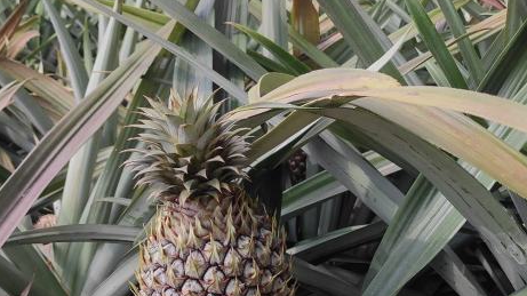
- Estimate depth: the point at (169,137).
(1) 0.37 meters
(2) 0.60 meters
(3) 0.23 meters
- (2)
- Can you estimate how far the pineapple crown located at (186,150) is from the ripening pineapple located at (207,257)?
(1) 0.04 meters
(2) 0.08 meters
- (2)
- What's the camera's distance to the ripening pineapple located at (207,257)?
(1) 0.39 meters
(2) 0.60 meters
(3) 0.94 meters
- (2)
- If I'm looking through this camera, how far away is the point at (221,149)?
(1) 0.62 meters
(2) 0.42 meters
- (1)
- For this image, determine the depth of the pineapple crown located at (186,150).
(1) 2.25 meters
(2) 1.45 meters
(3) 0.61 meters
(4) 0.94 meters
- (3)
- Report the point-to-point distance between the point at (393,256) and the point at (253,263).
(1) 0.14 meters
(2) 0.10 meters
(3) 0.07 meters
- (1)
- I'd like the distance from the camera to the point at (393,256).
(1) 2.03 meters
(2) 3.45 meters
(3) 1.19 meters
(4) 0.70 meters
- (4)
